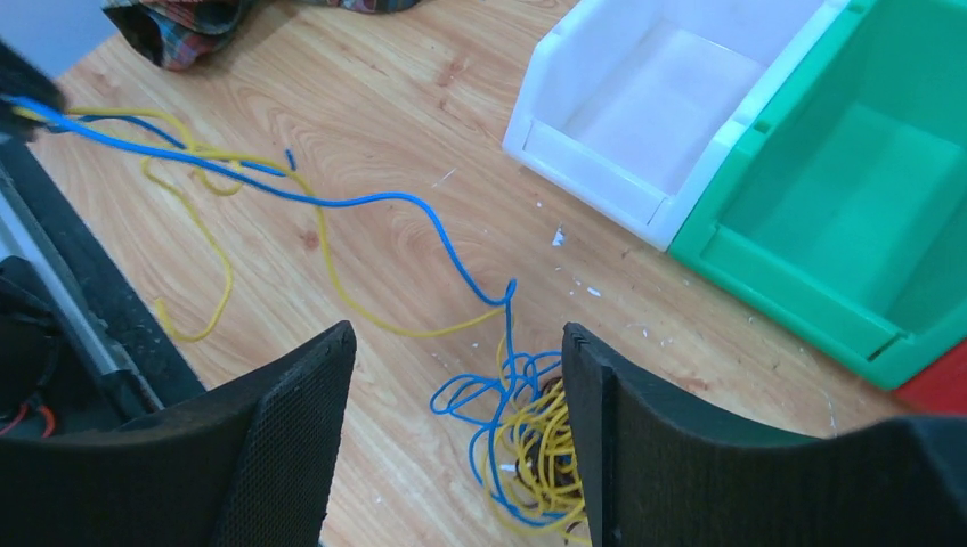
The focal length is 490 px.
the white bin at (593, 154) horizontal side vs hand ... Right
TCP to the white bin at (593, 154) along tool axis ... 15.3 cm
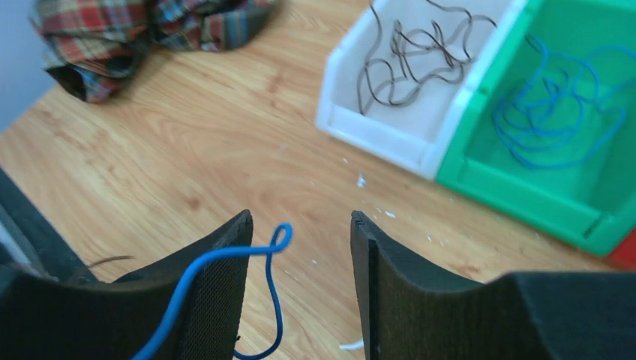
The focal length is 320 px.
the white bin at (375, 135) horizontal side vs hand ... Right
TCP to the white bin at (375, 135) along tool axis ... 12.8 cm
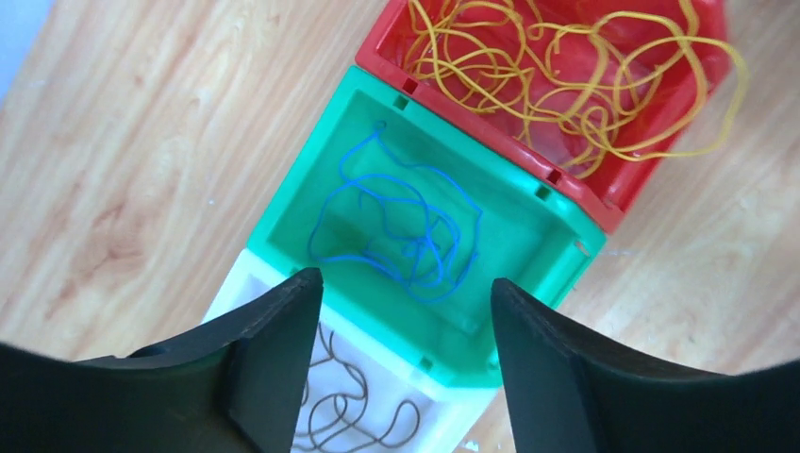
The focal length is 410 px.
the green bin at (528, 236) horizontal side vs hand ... Right
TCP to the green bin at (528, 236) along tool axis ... 10.1 cm
